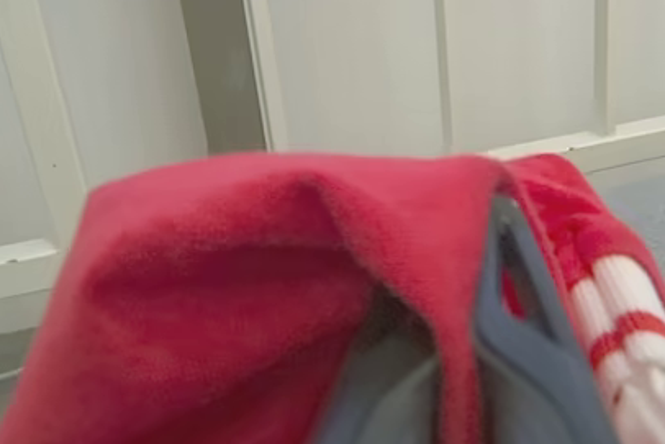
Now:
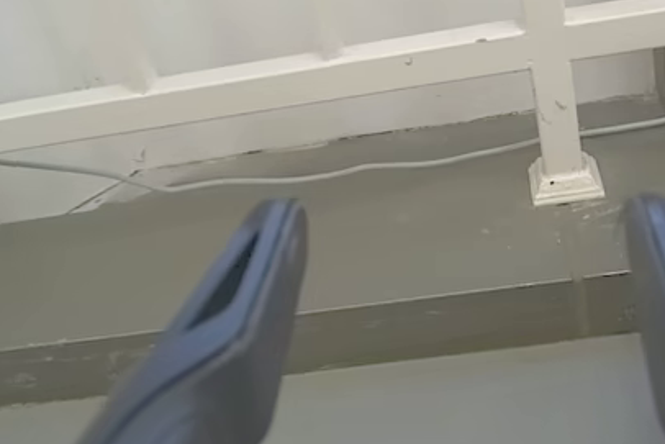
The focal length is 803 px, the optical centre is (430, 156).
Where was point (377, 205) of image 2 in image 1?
out of view
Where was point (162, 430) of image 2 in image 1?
on the gripper
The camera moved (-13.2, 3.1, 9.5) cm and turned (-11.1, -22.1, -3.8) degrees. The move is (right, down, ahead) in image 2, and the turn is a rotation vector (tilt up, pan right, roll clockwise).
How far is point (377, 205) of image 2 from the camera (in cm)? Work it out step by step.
Same point in image 1: out of view, so can't triangulate
Estimated depth ~ 88.5 cm
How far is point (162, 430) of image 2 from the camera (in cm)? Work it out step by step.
Same point in image 1: it moves with the camera, so can't triangulate
Estimated depth ~ 7.4 cm
